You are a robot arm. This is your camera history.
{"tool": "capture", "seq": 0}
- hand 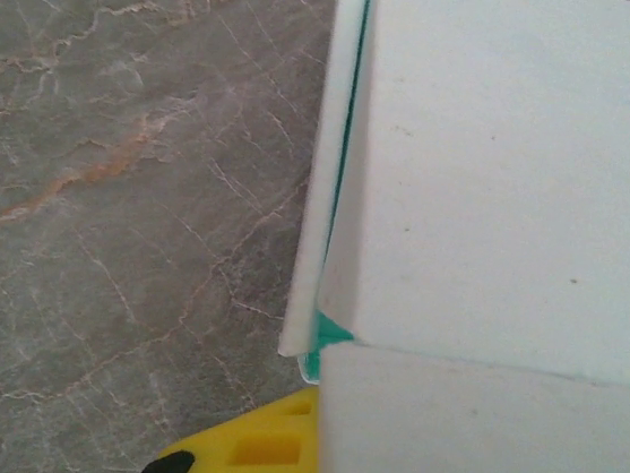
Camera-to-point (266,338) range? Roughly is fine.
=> around 14 cm
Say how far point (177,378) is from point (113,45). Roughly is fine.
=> around 10 cm
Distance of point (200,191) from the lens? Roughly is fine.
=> around 14 cm
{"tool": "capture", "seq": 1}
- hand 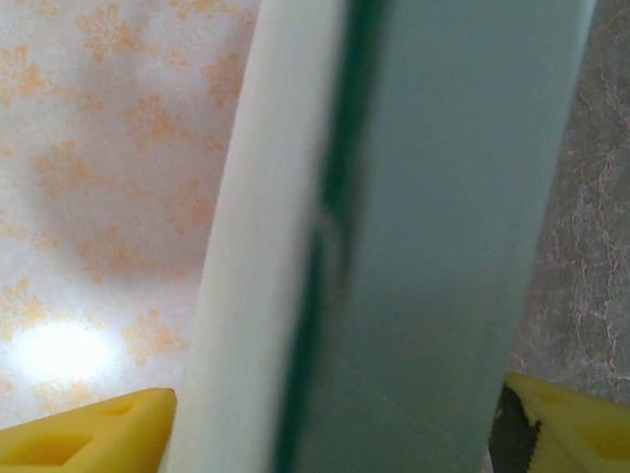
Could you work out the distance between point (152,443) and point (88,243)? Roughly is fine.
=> around 41 cm
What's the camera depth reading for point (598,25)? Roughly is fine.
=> around 30 cm
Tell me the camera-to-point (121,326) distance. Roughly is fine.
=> around 46 cm
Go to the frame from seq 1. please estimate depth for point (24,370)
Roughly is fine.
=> around 43 cm
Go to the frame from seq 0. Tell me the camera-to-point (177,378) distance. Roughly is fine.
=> around 13 cm
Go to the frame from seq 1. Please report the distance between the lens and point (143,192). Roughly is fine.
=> around 46 cm
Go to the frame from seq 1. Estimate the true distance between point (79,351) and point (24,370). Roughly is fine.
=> around 5 cm
